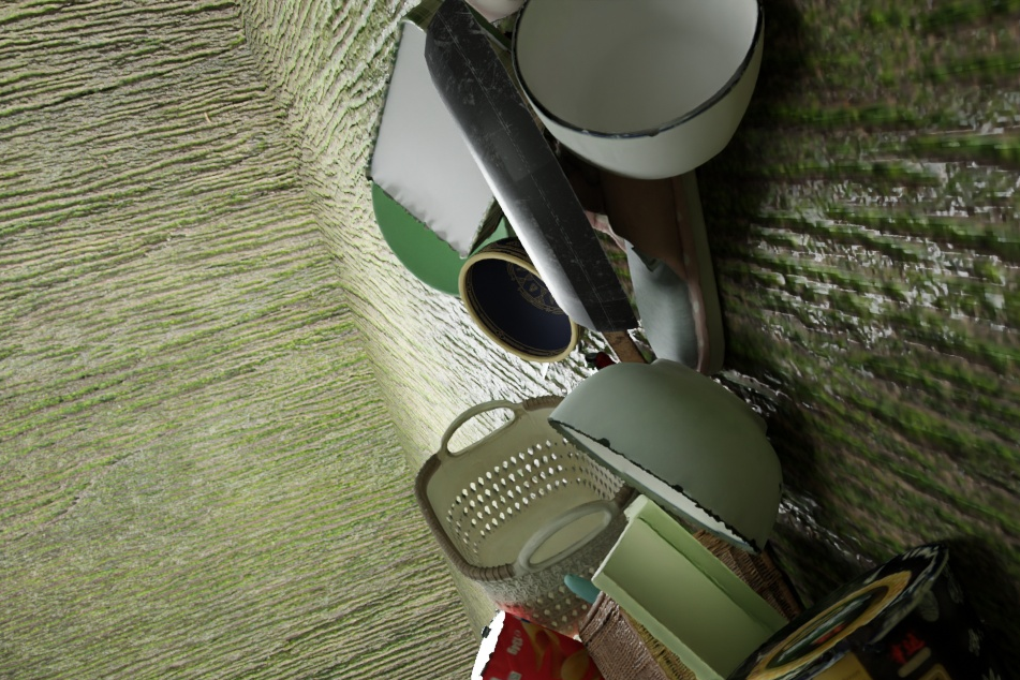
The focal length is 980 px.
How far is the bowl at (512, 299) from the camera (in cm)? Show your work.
Edges: (481, 249), (560, 361)
Actual span ~ 11.5 cm
Apparent span = sqrt((560 - 481)**2 + (361 - 249)**2) = 137 px
Distance = focal length * actual span / apparent span = 980 * 11.5 / 137 = 82.3 cm
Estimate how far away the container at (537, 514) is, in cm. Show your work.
Edges: (449, 424), (588, 610)
Actual span ~ 21.8 cm
Apparent span = sqrt((588 - 449)**2 + (610 - 424)**2) = 232 px
Distance = focal length * actual span / apparent span = 980 * 21.8 / 232 = 92.1 cm
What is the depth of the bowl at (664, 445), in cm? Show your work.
Edges: (573, 389), (772, 530)
Actual span ~ 15.0 cm
Apparent span = sqrt((772 - 573)**2 + (530 - 389)**2) = 244 px
Distance = focal length * actual span / apparent span = 980 * 15.0 / 244 = 60.2 cm
